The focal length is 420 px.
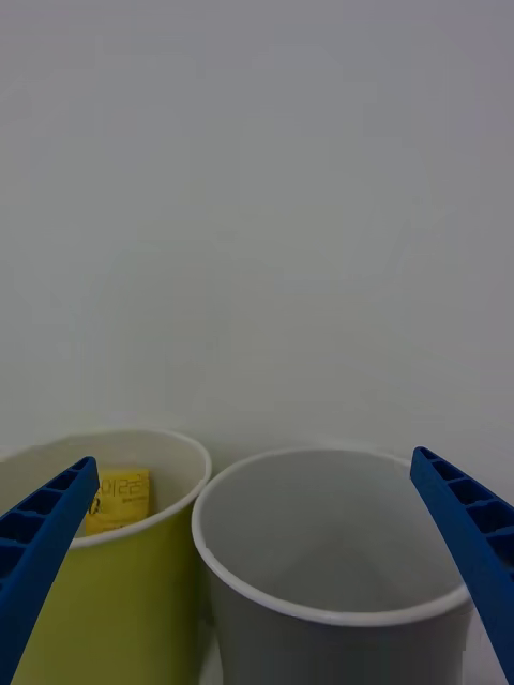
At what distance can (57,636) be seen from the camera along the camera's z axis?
0.29 m

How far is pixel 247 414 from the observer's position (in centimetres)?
43.0

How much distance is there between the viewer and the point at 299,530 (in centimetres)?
40.2

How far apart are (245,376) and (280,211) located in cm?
16.1

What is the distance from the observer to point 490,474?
0.38 meters

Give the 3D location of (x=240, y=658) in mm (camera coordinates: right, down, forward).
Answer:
(-7, 192, 255)

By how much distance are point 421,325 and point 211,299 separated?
0.643 ft

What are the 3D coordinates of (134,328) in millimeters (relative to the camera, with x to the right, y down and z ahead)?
(-125, -19, 446)

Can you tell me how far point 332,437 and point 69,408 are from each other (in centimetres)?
30.3

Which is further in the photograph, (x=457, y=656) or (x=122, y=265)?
(x=122, y=265)

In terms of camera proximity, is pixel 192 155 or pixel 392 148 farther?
pixel 192 155

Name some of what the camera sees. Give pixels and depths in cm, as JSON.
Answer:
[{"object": "gray bin", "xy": [332, 599], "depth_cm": 41.1}, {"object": "light green bin", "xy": [139, 610], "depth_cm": 30.9}]

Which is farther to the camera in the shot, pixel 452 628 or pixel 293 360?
pixel 293 360

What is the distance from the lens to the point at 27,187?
0.45 metres

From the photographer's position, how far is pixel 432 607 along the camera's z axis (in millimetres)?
215

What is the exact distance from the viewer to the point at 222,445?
1.462 ft

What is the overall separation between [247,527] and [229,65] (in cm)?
41.1

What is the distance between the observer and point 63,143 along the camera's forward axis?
0.43 m
